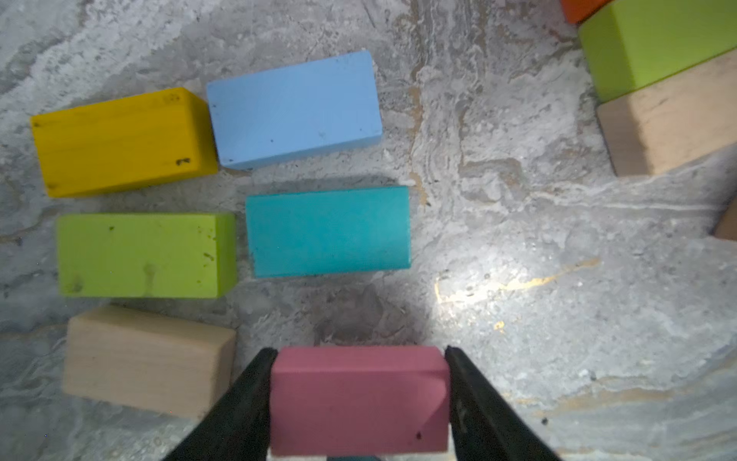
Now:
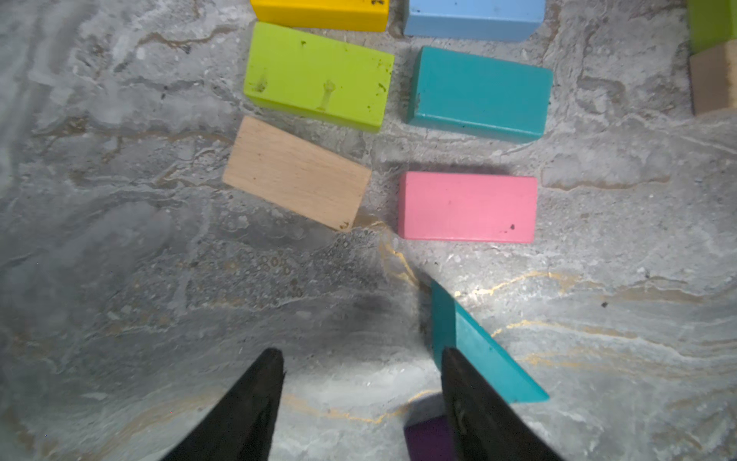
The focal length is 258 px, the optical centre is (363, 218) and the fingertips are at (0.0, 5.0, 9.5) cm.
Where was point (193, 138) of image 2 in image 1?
[46, 331]
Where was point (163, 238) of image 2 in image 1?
[41, 439]
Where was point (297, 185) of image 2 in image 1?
[141, 382]
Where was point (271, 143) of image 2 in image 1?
[103, 343]
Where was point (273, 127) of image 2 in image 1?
[103, 324]
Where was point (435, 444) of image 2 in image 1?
out of view
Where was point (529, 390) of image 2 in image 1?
out of view
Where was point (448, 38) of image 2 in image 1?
[293, 160]
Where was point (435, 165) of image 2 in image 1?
[308, 304]
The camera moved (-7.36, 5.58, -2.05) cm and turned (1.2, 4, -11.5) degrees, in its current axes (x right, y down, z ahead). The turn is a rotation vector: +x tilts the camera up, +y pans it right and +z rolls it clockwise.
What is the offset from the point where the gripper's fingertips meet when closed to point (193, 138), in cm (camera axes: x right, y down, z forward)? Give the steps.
In image 1: (46, 331)
Lens distortion: small
With the camera's turn undone = (46, 331) rotated by (-1.2, -4, 11.5) degrees = (-26, 274)
Disparity in x = -26 − 193 = -219 px
Pixels from centre = -26 − 363 = -389 px
Depth = (focal length × move right − pixels from centre × move ahead) / disparity = (258 × (-7.36) − (-389) × (-2.05)) / (-219) = (-1898.88 − 797.45) / (-219) = -2696.33 / (-219) = 12.3 cm
Right of the camera ≈ -8.1 cm
Down from the camera ≈ -3.5 cm
Offset = (right, down, depth) − fingertips = (-8.1, -3.5, 12.3) − (0.0, 5.0, 9.5) = (-8.1, -8.5, 2.8) cm
Would closing now pinch that exact spot? no
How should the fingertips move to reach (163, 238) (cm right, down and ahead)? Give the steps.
In image 1: (41, 439)
Lens distortion: small
With the camera's turn undone = (41, 439) rotated by (-1.2, -4, 11.5) degrees = (-61, 393)
Disparity in x = -61 − 163 = -224 px
Pixels from centre = -61 − 363 = -424 px
Depth = (focal length × move right − pixels from centre × move ahead) / disparity = (258 × (-7.36) − (-424) × (-2.05)) / (-224) = (-1898.88 − 869.2) / (-224) = -2768.08 / (-224) = 12.4 cm
Right of the camera = (x − centre x) × depth / focal length = (163 − 363) × 12.4 / 258 = -9.6 cm
Down from the camera = (y − centre y) × depth / focal length = (238 − 218) × 12.4 / 258 = 1.0 cm
Offset = (right, down, depth) − fingertips = (-9.6, 1.0, 12.4) − (0.0, 5.0, 9.5) = (-9.6, -4.0, 2.9) cm
Would closing now pinch that exact spot? no
